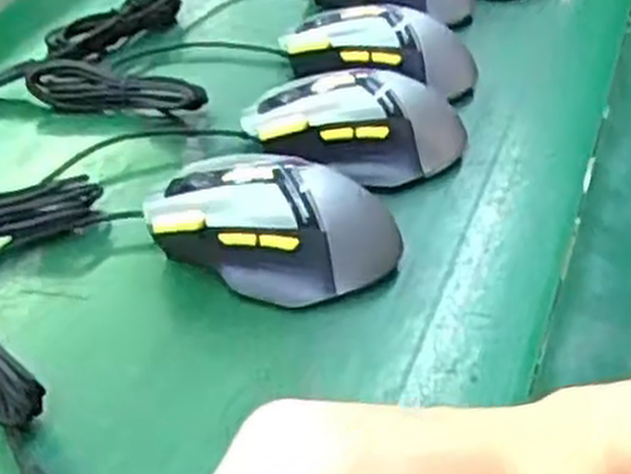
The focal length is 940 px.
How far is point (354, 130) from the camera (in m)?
0.495
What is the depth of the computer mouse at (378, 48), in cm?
57.4
